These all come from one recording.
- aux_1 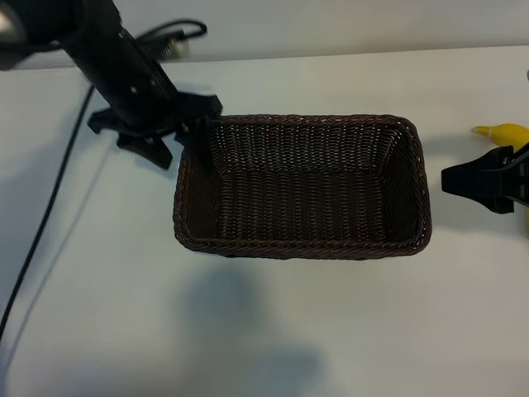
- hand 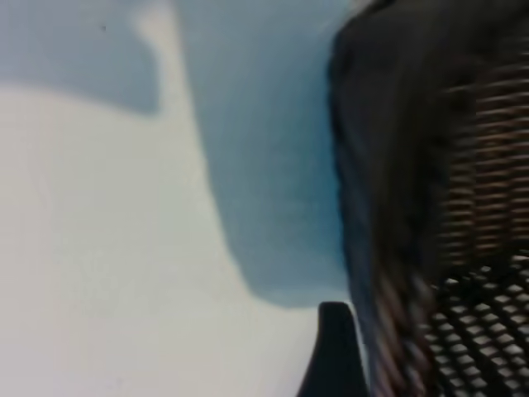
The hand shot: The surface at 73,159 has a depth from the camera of seven inches.
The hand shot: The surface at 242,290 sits nine inches from the camera.
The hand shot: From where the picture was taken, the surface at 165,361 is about nine inches away.
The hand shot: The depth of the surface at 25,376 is eight inches.
